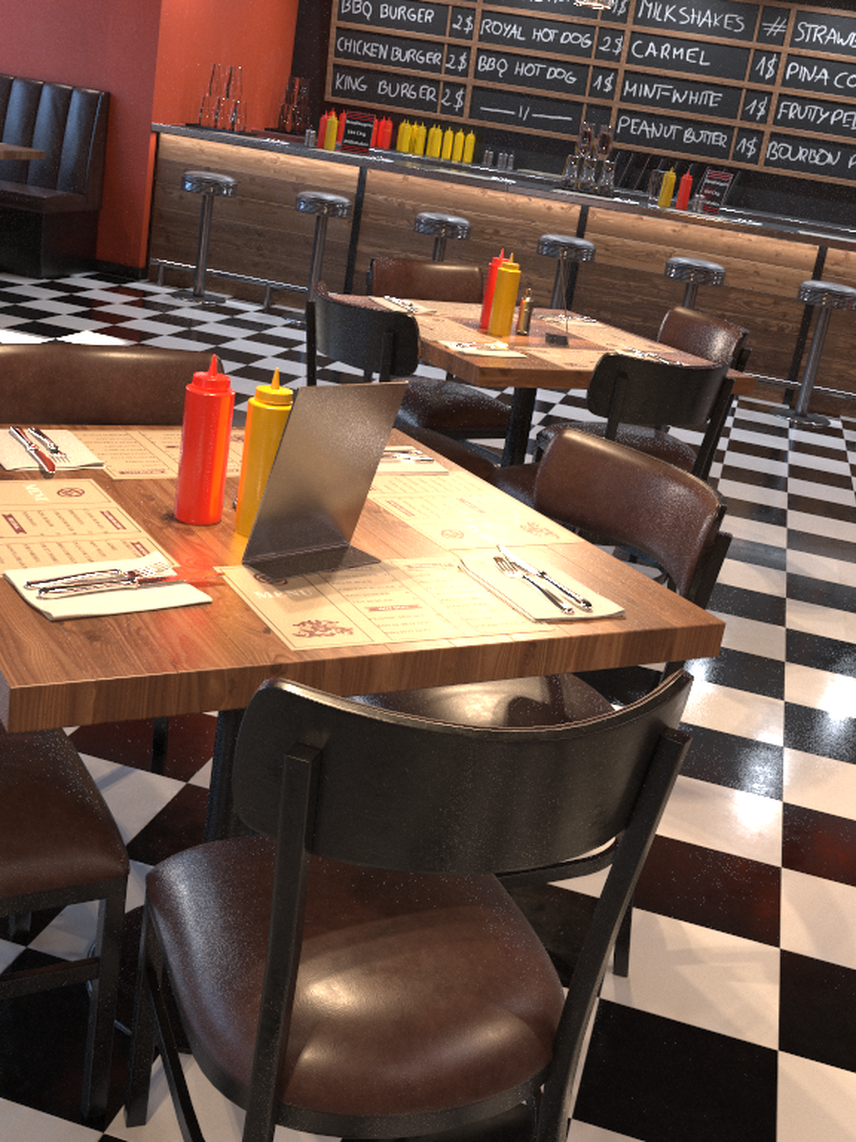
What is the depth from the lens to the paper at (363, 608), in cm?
168.9
